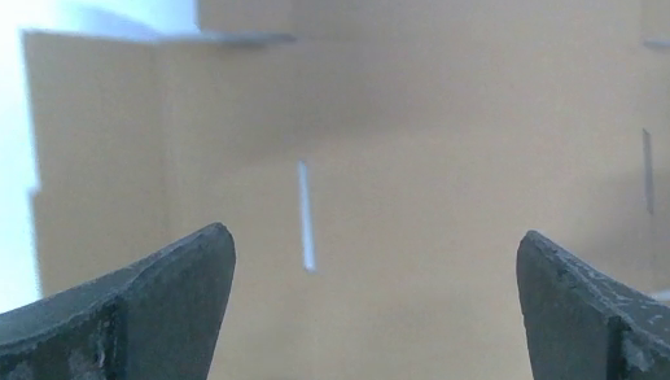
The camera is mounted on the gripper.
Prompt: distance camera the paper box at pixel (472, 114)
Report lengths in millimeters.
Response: Its depth is about 324mm.

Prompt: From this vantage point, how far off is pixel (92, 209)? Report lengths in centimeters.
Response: Estimated at 26.1cm.

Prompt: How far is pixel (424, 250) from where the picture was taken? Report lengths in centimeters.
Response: The depth is 31.7cm.

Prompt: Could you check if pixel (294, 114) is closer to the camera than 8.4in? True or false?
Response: false

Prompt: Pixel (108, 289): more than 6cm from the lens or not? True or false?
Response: true

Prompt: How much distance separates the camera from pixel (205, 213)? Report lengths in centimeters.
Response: Approximately 27.7cm.

